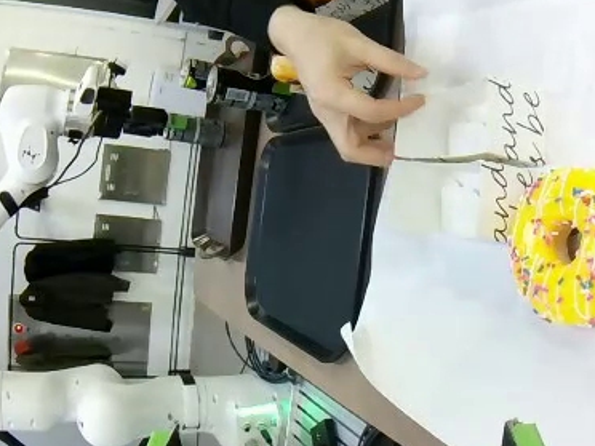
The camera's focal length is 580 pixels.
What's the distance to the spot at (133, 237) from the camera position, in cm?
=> Roughly 379.0 centimeters from the viewpoint.
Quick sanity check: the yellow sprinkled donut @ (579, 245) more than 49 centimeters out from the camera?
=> nope
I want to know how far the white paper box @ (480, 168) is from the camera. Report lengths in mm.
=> Its depth is about 402 millimeters.
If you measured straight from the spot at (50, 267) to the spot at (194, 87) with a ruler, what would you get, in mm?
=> About 2965 millimeters.
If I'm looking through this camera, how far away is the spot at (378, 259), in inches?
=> Around 19.4 inches.
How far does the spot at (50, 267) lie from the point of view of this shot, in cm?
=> Approximately 350.3 centimeters.
